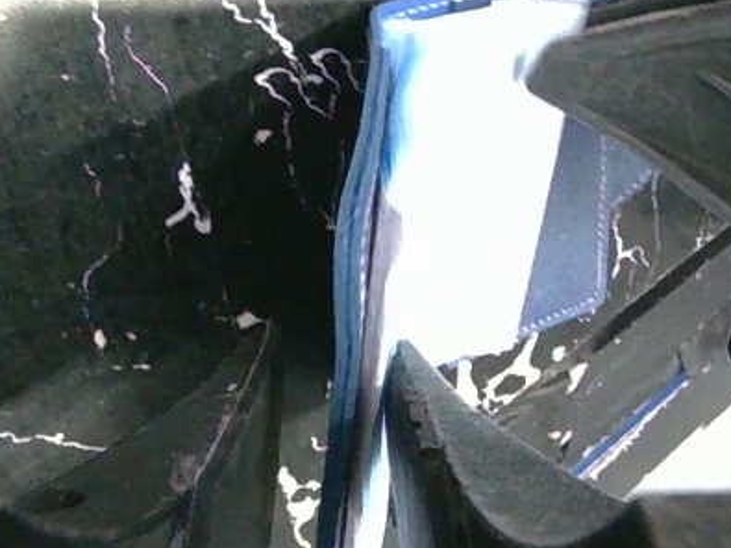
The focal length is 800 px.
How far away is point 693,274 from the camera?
336mm

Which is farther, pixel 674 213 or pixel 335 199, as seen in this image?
pixel 674 213

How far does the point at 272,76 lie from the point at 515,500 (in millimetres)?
102

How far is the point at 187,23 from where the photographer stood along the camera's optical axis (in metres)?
0.135

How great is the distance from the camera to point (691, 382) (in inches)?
15.14

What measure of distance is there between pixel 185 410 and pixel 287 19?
80mm

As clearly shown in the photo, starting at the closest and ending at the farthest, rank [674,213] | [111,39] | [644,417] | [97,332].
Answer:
[111,39] → [97,332] → [674,213] → [644,417]

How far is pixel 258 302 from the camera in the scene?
0.580 feet

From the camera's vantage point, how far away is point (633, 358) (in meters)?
0.335

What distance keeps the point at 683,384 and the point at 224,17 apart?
314 millimetres

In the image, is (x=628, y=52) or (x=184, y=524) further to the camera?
(x=628, y=52)

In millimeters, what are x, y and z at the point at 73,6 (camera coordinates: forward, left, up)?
(121, 46, 42)

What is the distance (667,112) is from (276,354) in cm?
10.0

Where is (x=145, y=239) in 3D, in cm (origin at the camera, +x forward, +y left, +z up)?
(15.0, 4.2, 0.7)

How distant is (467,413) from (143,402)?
8.9 centimetres

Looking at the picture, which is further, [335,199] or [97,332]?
[335,199]

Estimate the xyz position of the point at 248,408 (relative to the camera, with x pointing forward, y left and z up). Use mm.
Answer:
(104, 15, -17)

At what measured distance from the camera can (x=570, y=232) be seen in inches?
9.60

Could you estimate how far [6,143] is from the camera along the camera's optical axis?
4.90 inches

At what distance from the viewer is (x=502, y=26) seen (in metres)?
0.180

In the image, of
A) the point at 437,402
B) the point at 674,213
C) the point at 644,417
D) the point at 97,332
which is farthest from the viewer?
the point at 644,417

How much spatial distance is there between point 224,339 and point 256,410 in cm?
6.9

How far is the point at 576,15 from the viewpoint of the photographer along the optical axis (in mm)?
187
